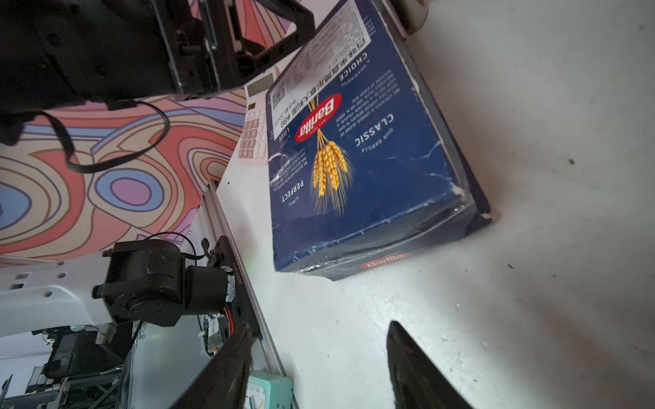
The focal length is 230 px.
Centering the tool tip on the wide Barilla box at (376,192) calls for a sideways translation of three centimetres to the right.
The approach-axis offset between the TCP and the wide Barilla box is six centimetres.
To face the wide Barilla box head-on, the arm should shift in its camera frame up.
